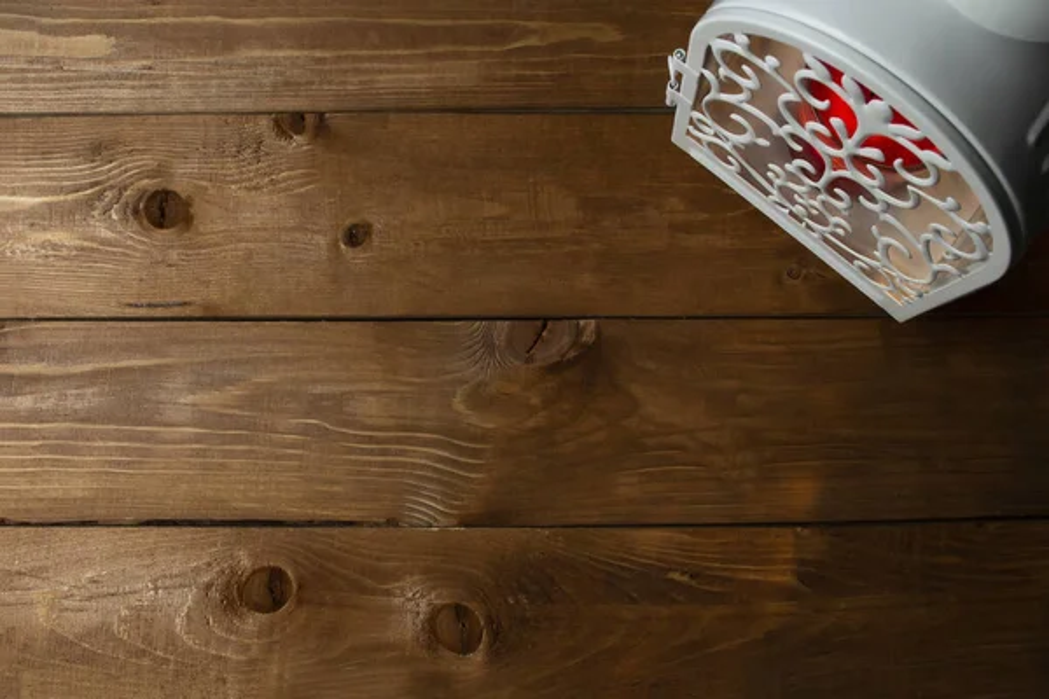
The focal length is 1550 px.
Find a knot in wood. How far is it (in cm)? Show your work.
Pixel: (544, 341)
Endpoints: (497, 345), (597, 336)
Size in pixels = √((597 - 497)² + (345 - 336)²) = 100 px
True size ≈ 4.4 cm
Depth = focal length × true size / size in pixels = 1550 × 4.4 / 100 = 68.2 cm
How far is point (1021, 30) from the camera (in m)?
0.480
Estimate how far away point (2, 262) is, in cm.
69.4
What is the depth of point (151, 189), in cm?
69.9
